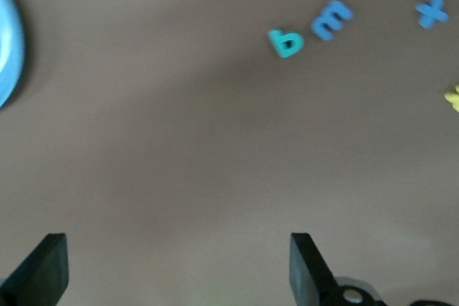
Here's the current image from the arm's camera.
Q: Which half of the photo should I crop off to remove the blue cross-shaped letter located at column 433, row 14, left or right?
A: right
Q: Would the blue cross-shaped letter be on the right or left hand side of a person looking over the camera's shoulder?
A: right
